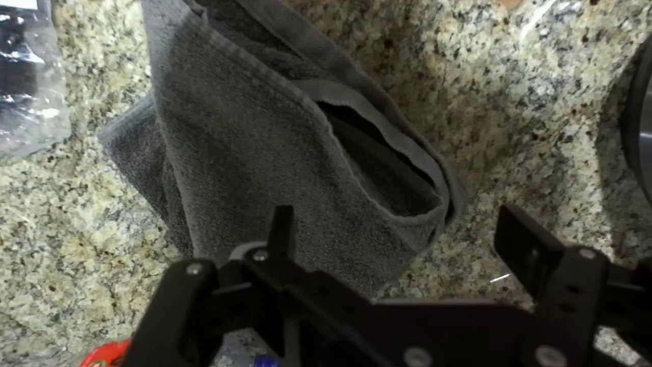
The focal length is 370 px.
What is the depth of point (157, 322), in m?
0.087
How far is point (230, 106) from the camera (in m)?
0.228
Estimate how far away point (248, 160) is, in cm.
25.2
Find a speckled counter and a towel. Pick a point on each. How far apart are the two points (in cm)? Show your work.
Speckled counter: at (509, 112), depth ≈ 28.2 cm
Towel: at (239, 168), depth ≈ 25.2 cm
Difference in the image plane ≈ 20.1 cm
Depth difference = 28.2 - 25.2 = 3.0 cm
Straight-line distance = √(difference in the image plane² + depth difference²) = √(20.1² + 3.0²) = 20.3 cm
